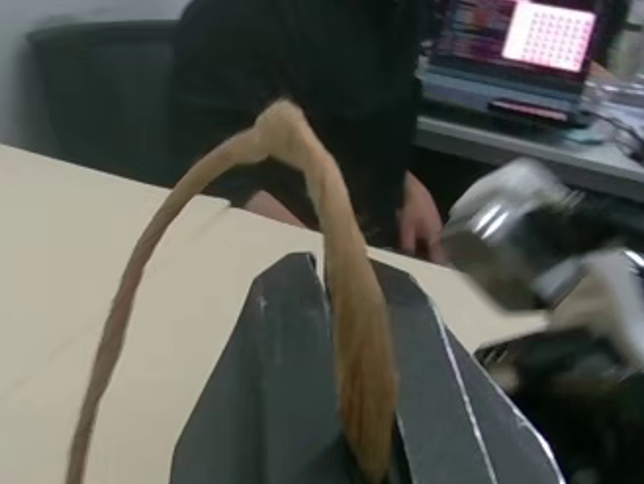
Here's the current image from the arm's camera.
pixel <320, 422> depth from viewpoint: 6 centimetres.
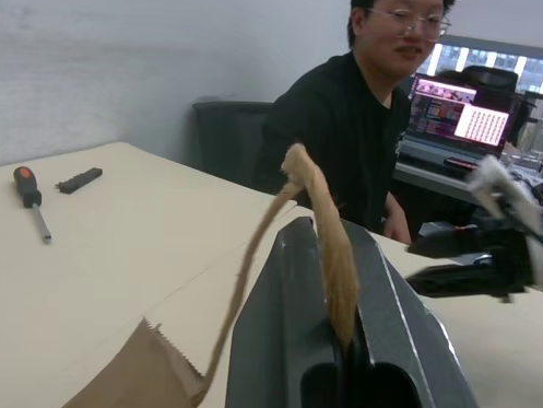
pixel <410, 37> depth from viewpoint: 83 centimetres.
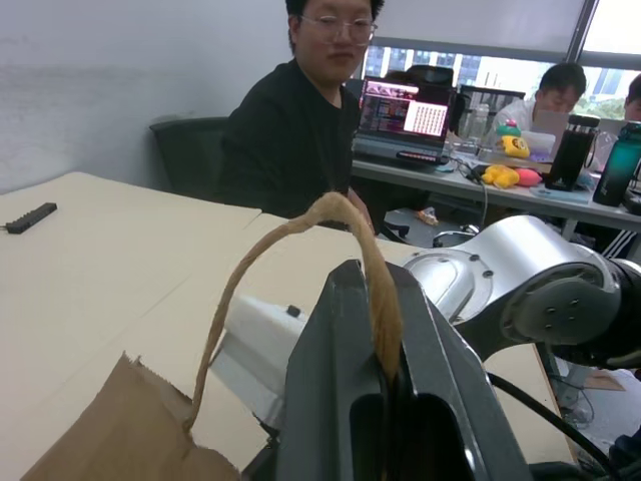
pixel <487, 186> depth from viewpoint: 110 centimetres.
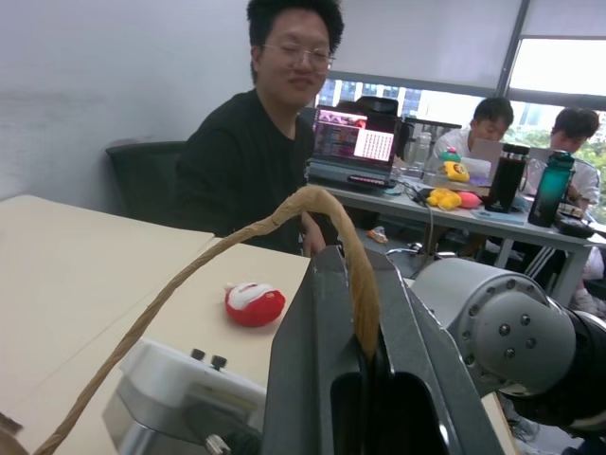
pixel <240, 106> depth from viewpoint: 85 centimetres.
